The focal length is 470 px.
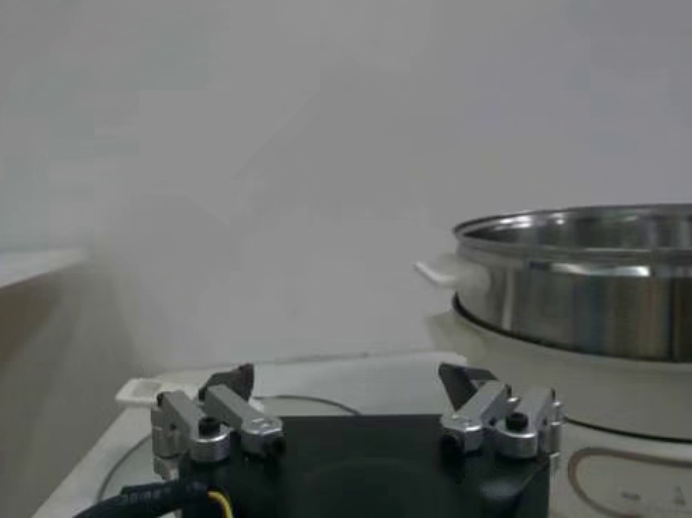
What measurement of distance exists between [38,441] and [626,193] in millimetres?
1016

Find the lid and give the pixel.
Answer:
[292, 408]

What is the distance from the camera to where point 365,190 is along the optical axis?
2.262 feet

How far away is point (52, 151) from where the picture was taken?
25.95 inches

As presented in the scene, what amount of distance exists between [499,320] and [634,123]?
49.6 centimetres

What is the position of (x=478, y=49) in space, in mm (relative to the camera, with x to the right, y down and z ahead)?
(182, -289, 657)

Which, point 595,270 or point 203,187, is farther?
point 203,187

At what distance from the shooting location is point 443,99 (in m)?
0.668

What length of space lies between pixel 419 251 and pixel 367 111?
21.7 cm

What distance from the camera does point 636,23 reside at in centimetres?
65.9

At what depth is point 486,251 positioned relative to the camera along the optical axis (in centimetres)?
37.0

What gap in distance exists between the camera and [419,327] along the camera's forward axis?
28.86 inches

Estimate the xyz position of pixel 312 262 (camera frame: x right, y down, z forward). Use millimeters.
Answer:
(-52, 6, 707)

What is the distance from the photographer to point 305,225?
696 mm

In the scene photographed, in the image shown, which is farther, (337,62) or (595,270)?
(337,62)

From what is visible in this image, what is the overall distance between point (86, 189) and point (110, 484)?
0.431 m

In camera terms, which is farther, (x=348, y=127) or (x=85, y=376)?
(x=85, y=376)

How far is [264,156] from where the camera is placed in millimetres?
674
